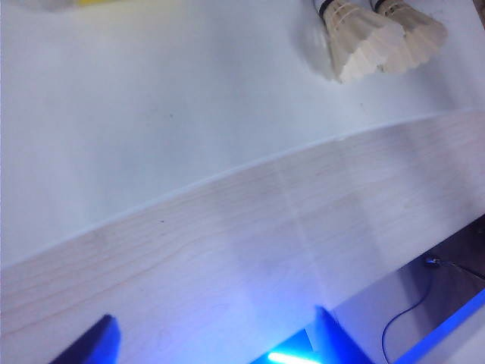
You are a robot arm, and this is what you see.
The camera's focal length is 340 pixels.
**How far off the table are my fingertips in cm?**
13.9cm

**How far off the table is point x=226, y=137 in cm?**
0.0cm

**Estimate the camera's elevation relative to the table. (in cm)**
23.5cm

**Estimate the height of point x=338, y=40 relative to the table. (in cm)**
2.3cm

